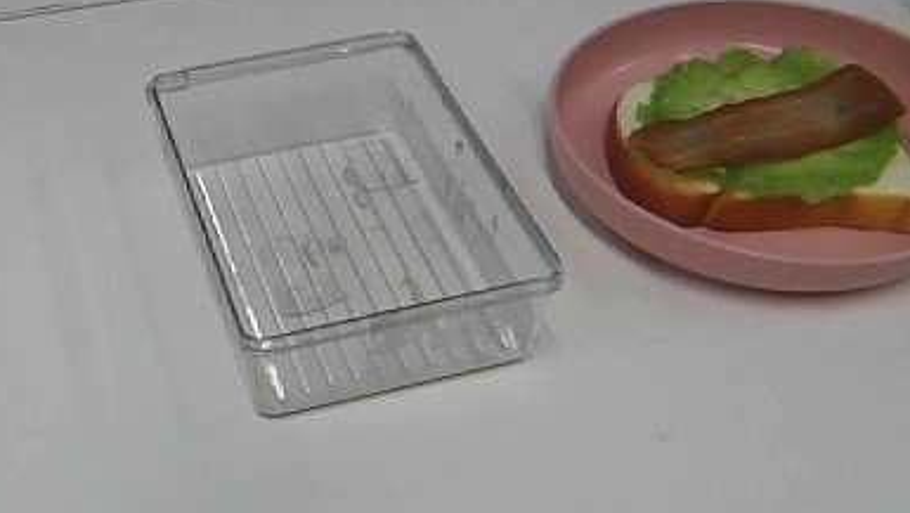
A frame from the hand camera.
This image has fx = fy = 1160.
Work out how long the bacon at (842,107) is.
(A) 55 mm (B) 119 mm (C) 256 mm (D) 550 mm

B

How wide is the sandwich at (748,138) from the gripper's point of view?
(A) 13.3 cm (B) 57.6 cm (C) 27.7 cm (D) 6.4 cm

A

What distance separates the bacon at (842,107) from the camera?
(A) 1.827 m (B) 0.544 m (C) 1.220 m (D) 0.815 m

B

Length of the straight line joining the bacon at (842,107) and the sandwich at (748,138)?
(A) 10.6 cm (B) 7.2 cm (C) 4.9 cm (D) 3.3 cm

C

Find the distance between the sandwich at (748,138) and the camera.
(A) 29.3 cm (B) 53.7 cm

B

